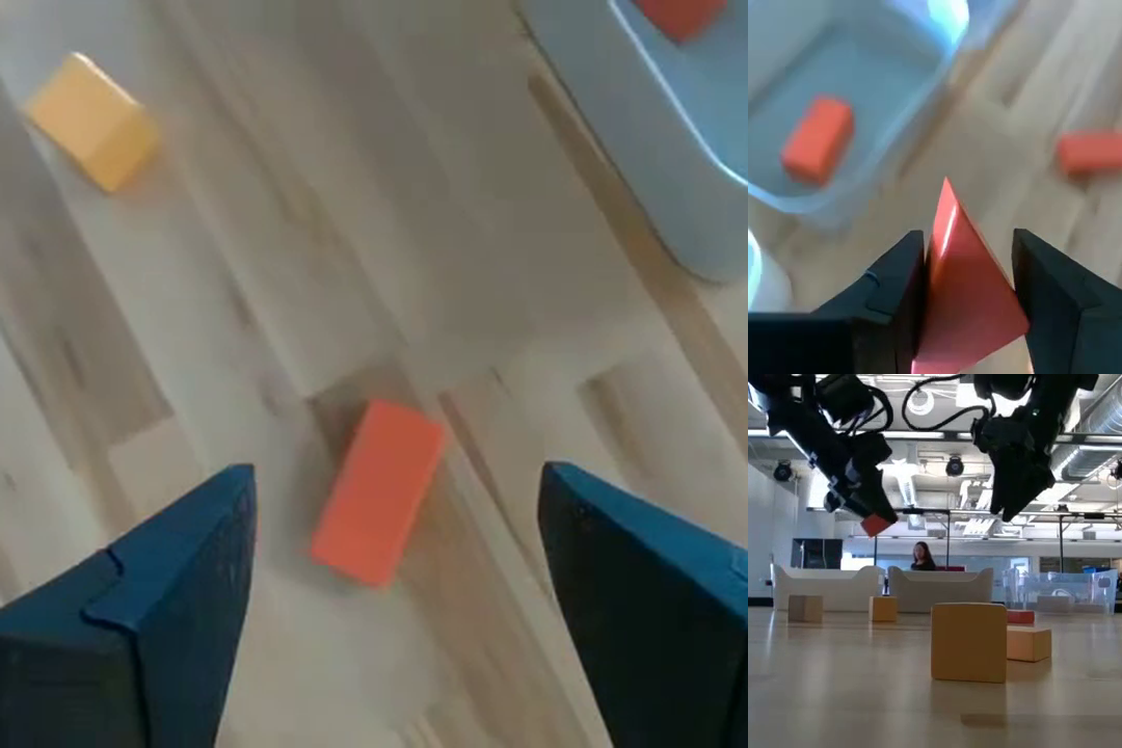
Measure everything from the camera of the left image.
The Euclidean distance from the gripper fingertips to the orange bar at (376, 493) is 5.0 in.
